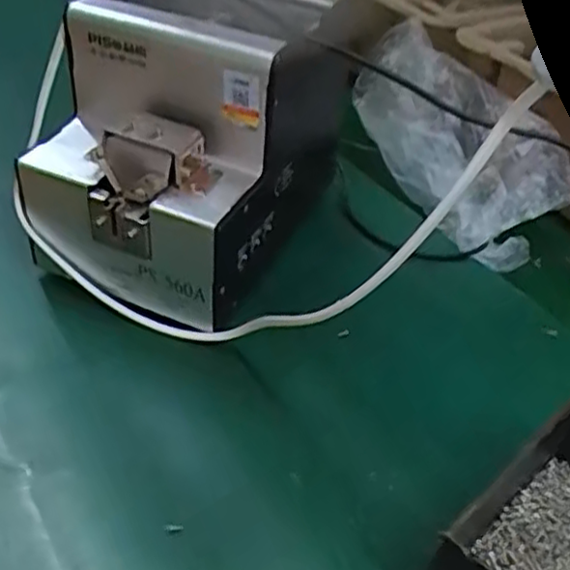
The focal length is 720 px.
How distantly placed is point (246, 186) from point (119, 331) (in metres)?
0.11

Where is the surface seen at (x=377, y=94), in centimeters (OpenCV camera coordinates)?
(6.7, -13.9, 52.4)

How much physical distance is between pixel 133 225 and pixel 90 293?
6.5 cm

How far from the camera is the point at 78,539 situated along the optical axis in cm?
30.3

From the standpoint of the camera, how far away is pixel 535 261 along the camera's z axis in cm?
49.9

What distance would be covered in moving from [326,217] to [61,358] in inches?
8.41

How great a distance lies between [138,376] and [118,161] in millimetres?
112

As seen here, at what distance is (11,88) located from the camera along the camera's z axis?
2.458ft

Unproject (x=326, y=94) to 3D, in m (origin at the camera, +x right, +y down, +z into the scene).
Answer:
(0.024, -0.112, 0.422)

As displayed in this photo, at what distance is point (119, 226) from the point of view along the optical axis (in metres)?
0.37

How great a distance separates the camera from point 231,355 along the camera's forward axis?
384 mm

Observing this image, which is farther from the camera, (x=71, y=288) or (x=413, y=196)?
(x=413, y=196)

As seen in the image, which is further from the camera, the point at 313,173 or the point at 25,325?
the point at 313,173

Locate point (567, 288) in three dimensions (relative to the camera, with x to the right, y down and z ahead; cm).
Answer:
(19.8, 0.2, 50.5)

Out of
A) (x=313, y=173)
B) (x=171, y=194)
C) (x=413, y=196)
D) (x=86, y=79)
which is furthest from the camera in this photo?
(x=413, y=196)

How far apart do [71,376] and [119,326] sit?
39mm

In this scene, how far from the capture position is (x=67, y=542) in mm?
301

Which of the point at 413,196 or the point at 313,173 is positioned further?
the point at 413,196

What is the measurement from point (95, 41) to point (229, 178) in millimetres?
96

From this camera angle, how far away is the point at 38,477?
1.067ft

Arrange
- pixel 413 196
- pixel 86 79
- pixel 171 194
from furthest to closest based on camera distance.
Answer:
pixel 413 196, pixel 86 79, pixel 171 194

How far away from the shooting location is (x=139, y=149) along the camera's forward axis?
1.143ft

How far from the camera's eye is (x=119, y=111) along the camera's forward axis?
40.9 cm
